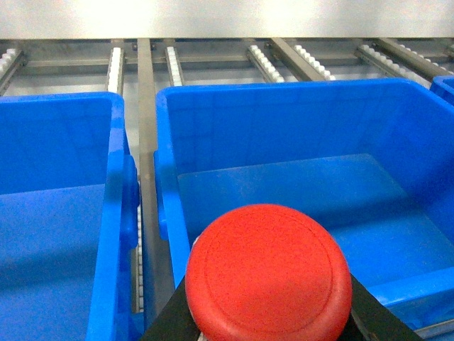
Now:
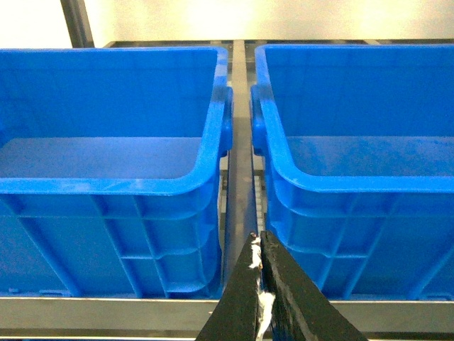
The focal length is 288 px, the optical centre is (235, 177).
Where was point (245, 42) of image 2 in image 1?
[151, 41]
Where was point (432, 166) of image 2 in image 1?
[336, 190]
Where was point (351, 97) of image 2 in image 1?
[261, 131]
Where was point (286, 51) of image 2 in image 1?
[190, 95]
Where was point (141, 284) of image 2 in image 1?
out of view
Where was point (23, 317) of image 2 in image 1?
out of view
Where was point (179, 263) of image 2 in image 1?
out of view
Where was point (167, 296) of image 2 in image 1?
out of view
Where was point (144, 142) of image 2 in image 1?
[38, 197]
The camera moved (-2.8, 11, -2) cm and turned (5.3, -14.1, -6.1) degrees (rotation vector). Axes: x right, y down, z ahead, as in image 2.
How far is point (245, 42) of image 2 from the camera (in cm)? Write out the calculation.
Match in image 1: (151, 41)
Lens distortion: small
Corrected for the turn = (151, 41) rotated by (-5.3, 14.1, 6.1) degrees = (238, 72)
Parallax in y = 72 - 42 = 30 px
Pixels from centre = 72 - 177 = -105 px
Depth = (focal length · move down - pixels from centre · move ahead) / parallax = (288 · 11 - (-105) · (-2)) / 30 = (3168 - 210) / 30 = 2958 / 30 = 98.6 cm
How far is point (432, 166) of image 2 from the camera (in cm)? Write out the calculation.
Match in image 1: (336, 190)
Lens distortion: small
Corrected for the turn = (336, 190) rotated by (-5.3, 14.1, 6.1) degrees = (423, 237)
Parallax in y = 237 - 166 = 71 px
Pixels from centre = 237 - 177 = 60 px
Depth = (focal length · move down - pixels from centre · move ahead) / parallax = (288 · 11 - 60 · (-2)) / 71 = (3168 - (-120)) / 71 = 3288 / 71 = 46.3 cm
